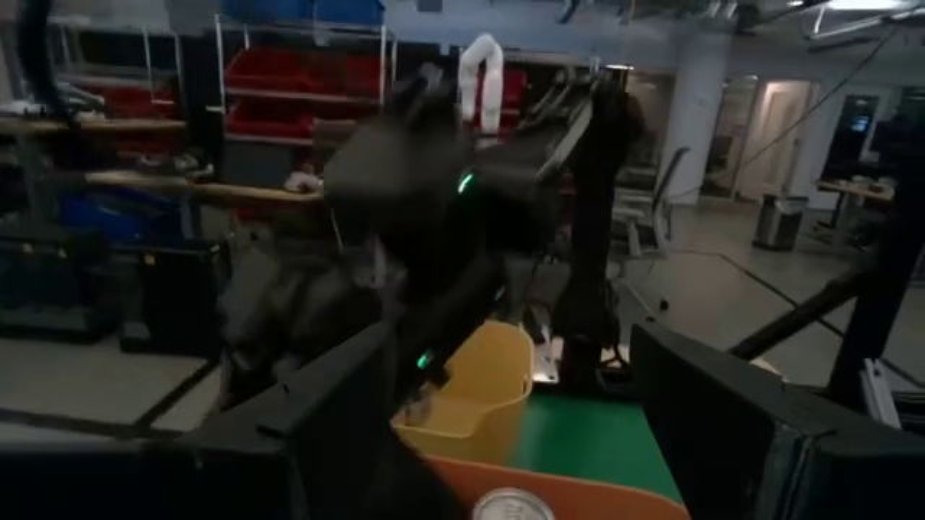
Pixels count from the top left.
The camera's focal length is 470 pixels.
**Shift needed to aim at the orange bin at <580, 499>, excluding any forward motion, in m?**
0.075 to the right and 0.229 down

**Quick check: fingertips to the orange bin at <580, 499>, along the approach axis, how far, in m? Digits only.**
0.172

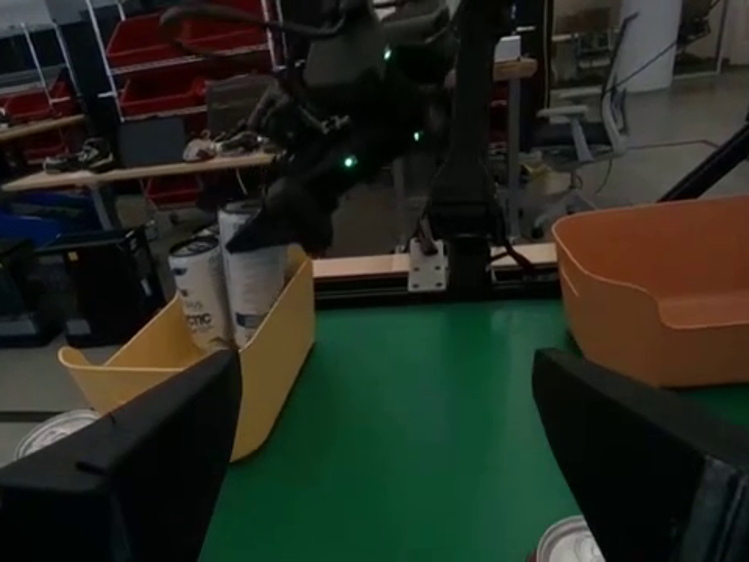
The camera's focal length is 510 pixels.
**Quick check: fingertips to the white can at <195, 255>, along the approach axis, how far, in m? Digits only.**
0.399

